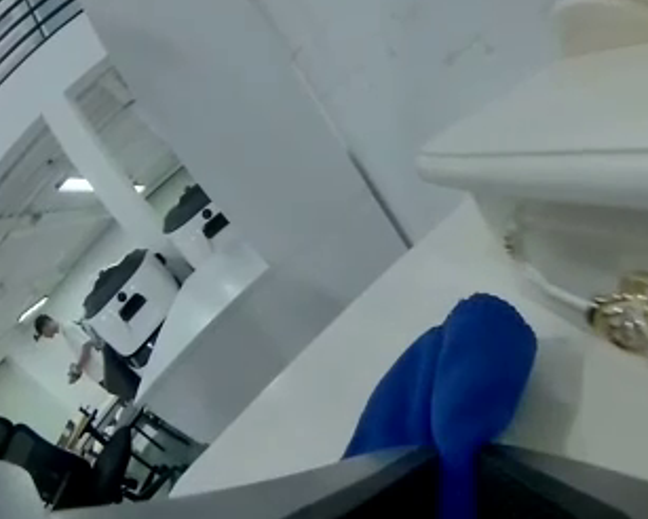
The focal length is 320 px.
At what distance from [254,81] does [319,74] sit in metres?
0.115

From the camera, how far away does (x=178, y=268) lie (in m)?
2.301

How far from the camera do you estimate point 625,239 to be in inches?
2.37

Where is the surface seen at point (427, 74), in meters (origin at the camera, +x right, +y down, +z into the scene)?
(0.095, -0.200, 0.309)

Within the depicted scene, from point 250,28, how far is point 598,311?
0.659 metres

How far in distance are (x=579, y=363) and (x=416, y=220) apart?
50.5 cm

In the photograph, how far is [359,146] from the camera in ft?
1.883

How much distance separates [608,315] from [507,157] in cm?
5.8

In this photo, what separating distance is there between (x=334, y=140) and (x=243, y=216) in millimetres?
212

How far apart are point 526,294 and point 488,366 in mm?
77

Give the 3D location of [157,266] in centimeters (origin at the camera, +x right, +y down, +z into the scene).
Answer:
(-104.6, 3.1, 207.7)

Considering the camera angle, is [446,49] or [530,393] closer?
[530,393]

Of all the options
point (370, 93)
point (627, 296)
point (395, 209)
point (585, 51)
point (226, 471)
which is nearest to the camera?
point (627, 296)

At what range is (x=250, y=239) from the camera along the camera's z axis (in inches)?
23.65

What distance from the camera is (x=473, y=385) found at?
9.7cm

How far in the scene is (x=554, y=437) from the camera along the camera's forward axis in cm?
8.5

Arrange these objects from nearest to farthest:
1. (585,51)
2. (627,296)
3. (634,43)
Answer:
(627,296), (634,43), (585,51)

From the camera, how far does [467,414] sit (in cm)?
9.1

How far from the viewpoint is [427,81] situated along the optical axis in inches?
12.39

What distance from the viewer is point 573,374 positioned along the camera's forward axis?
96 mm

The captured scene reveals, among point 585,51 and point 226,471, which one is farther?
point 226,471

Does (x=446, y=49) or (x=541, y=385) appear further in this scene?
(x=446, y=49)

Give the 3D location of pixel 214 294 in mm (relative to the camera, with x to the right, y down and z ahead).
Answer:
(-261, 78, 793)
